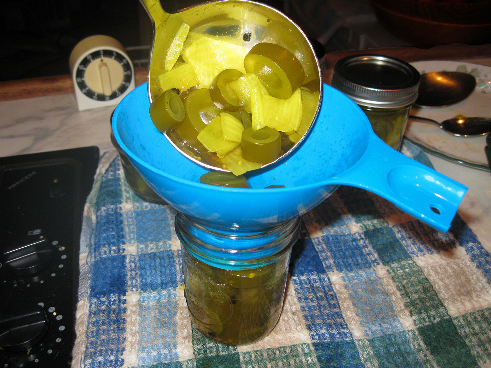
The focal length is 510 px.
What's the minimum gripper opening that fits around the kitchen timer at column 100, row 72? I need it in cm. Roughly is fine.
6 cm
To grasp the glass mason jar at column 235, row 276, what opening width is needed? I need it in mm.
Around 73 mm across.
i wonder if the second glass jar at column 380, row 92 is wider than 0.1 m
No.
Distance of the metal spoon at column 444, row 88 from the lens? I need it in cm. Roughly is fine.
53 cm or so.
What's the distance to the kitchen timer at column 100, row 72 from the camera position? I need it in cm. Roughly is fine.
About 52 cm from the camera.
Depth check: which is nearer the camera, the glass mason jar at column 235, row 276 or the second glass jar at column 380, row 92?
The glass mason jar is nearer.
